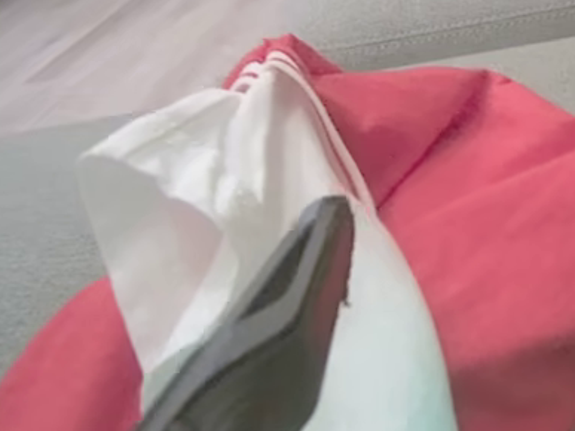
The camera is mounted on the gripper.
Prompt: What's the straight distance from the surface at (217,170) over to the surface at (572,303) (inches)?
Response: 3.2

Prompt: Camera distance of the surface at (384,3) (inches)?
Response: 23.3

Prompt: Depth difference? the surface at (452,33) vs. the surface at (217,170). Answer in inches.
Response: 15.0

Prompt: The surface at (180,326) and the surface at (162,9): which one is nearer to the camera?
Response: surface at (180,326)

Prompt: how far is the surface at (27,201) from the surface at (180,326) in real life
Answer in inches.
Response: 10.3

